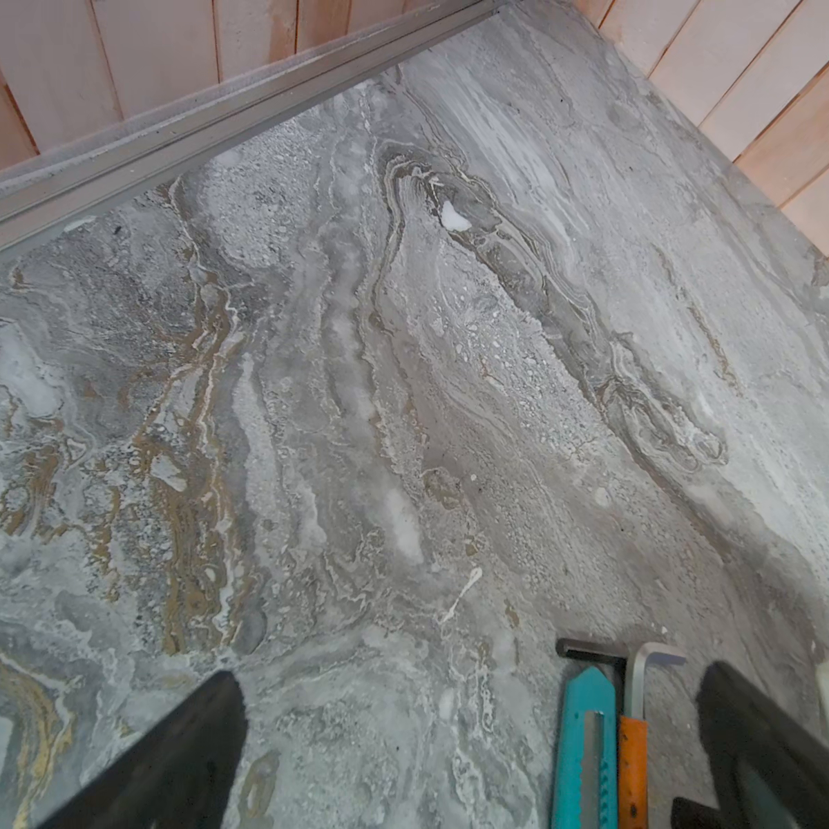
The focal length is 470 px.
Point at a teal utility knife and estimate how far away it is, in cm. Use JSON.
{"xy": [586, 749], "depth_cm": 20.0}
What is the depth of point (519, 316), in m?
0.283
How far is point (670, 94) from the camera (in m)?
0.475
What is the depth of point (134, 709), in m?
0.159
